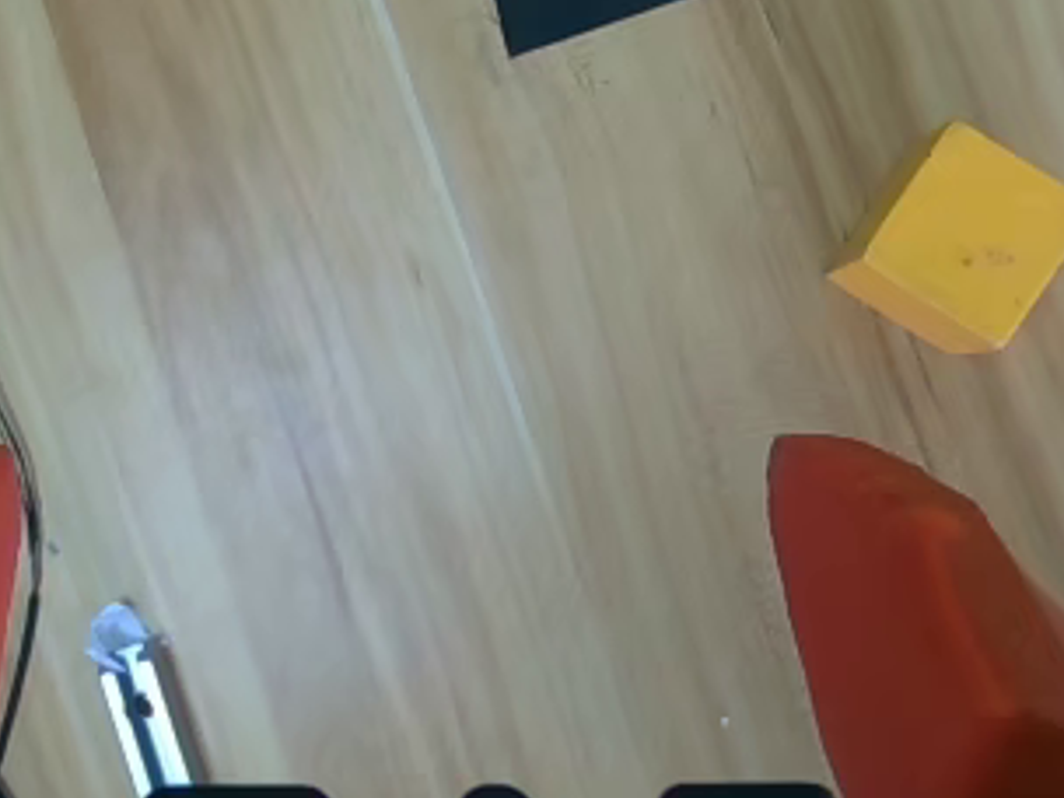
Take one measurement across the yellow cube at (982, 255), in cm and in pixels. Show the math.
True size ≈ 4.1 cm
Edge pixels: (889, 193), (1037, 292)
Size in the image = √((1037 - 889)² + (292 - 193)²) = 178 px
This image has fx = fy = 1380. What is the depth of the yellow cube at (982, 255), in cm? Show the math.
Depth = focal length · true size / size in the image = 1380 · 4.1 / 178 = 31.8 cm
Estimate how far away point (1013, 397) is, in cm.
35.5
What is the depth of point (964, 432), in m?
0.36
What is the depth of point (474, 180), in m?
0.37
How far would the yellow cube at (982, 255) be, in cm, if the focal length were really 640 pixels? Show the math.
Depth = focal length · true size / size in the image = 640 · 4.1 / 178 = 14.7 cm
